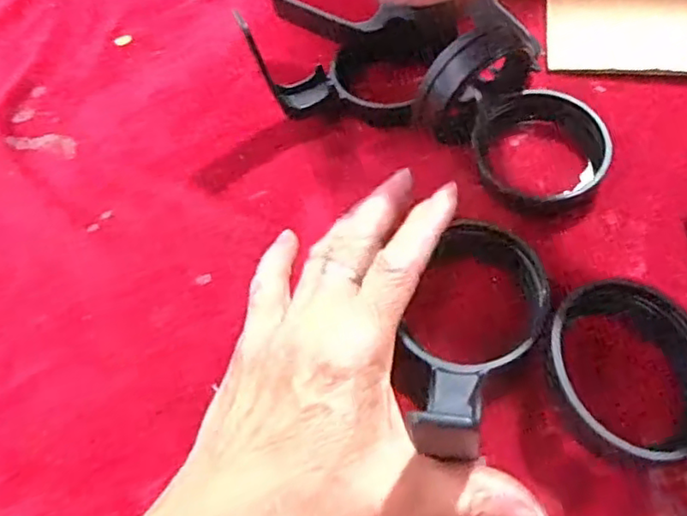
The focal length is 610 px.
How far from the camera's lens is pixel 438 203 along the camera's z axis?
24.6 cm

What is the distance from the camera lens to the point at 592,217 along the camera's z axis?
30.2cm

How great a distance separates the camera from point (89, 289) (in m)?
0.33

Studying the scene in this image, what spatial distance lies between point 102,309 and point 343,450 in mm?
152

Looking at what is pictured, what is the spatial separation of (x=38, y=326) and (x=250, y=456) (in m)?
0.14

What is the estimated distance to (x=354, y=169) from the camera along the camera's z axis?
33.6 cm

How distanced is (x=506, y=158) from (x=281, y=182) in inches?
4.83

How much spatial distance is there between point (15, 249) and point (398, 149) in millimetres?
196

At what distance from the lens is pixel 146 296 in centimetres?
32.1

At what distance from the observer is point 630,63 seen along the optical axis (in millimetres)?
339

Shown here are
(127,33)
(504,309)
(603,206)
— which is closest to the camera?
(504,309)

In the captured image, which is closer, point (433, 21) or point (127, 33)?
point (433, 21)

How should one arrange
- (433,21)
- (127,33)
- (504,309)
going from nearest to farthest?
(504,309), (433,21), (127,33)

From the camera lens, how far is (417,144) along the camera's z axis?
33.9cm

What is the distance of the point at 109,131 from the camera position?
1.254 ft

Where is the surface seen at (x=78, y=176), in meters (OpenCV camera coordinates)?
(-0.141, -0.048, 0.368)

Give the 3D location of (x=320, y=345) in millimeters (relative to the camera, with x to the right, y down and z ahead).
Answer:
(-6, 30, 238)

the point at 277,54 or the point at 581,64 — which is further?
the point at 277,54

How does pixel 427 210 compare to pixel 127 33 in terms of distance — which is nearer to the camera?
pixel 427 210

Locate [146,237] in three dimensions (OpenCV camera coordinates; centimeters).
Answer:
(-9.6, -1.3, 33.8)

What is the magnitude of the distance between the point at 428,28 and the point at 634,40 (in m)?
0.13

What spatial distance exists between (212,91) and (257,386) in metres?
0.21

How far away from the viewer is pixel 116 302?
1.054 ft
